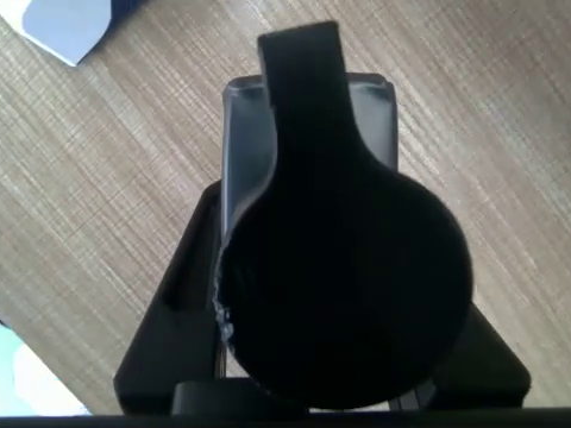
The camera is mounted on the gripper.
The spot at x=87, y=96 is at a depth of 18 centimetres.
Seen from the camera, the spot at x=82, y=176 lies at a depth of 19 centimetres.
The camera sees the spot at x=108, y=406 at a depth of 21 centimetres.
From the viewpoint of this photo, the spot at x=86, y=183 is 19 centimetres away.
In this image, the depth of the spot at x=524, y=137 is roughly 20 centimetres.
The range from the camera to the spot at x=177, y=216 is 20 centimetres.
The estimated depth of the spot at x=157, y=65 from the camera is 18 centimetres.
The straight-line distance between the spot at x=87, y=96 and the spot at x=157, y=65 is 4 centimetres.
